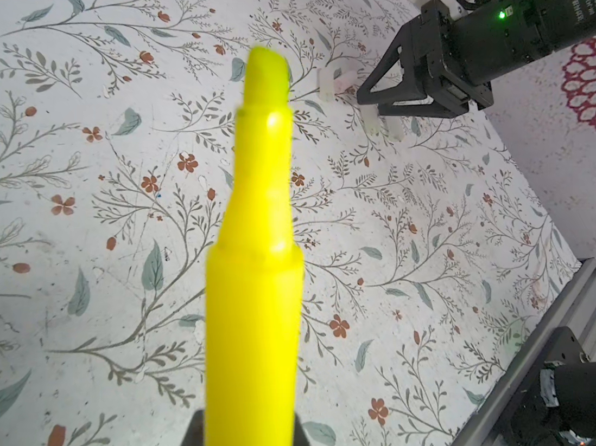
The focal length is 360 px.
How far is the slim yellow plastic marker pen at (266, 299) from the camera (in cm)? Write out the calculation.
Actual size: about 1.4 cm
Opposite edges: (206, 297), (301, 301)
Size in the image = sqrt((301 - 206)^2 + (301 - 297)^2) = 95 px
Depth = focal length * actual size / size in the image = 360 * 1.4 / 95 = 5.3 cm
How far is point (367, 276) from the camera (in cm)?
32.4
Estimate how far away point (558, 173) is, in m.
0.573
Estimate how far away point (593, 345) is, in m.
0.462
